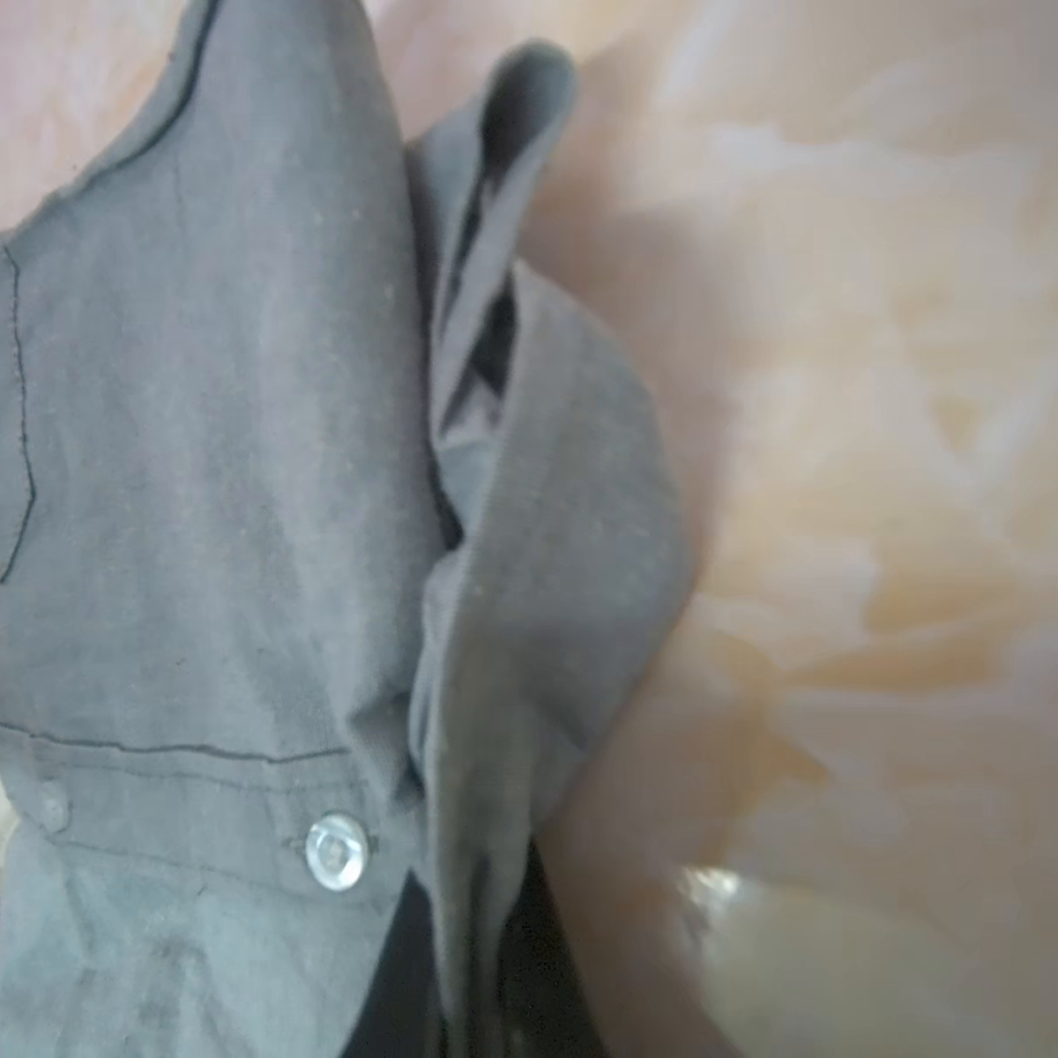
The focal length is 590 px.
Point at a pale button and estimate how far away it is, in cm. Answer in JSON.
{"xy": [337, 843], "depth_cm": 10.6}
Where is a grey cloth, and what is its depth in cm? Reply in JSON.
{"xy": [313, 548], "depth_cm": 9.0}
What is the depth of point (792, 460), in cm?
7.5
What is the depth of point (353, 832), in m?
0.104
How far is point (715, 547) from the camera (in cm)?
8.1
